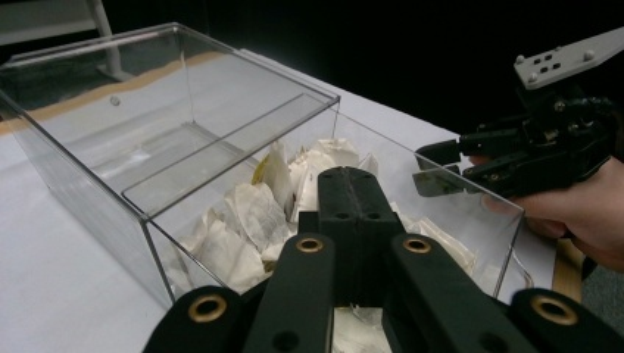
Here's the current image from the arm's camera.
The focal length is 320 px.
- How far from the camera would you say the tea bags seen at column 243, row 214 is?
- It's about 19.7 centimeters away.
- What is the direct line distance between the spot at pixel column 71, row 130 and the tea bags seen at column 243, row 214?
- Approximately 19.2 centimeters.
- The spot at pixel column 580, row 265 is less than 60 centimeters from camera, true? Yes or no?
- yes
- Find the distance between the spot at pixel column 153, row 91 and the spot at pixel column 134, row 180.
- Somewhere around 8.9 centimeters.
